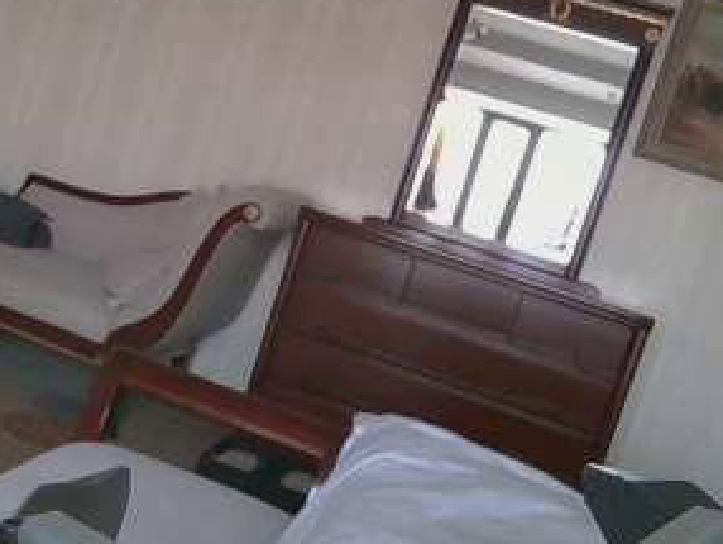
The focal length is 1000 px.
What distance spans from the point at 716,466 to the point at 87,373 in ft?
7.40

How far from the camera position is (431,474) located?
1498 millimetres

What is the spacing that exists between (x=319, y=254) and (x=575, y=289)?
82.7 centimetres

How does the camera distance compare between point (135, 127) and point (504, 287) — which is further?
point (135, 127)

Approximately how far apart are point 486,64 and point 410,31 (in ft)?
1.01

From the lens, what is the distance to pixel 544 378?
3.17 metres

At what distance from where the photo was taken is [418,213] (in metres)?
3.61

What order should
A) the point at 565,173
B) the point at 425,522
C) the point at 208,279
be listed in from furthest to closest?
the point at 565,173, the point at 208,279, the point at 425,522

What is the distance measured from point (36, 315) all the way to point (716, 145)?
7.709 ft

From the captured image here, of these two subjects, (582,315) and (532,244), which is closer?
(582,315)

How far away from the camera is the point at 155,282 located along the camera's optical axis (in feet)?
10.17

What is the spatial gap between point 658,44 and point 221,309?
1.77 meters

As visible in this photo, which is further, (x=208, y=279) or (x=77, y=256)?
(x=77, y=256)

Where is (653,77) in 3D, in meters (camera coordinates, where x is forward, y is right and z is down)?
(3.504, 1.010, -0.675)

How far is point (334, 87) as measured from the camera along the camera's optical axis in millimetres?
3682

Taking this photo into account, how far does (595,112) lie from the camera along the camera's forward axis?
3516mm

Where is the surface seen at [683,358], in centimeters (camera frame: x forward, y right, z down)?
(354.0, 112.0, 30.0)

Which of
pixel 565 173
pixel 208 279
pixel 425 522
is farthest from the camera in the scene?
pixel 565 173

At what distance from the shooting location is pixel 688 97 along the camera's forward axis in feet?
11.45

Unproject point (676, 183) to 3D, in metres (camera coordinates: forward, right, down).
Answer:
(3.520, 1.090, -0.307)

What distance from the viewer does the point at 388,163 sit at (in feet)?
12.02

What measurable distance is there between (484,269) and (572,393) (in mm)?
472

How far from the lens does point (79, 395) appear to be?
3.33 metres
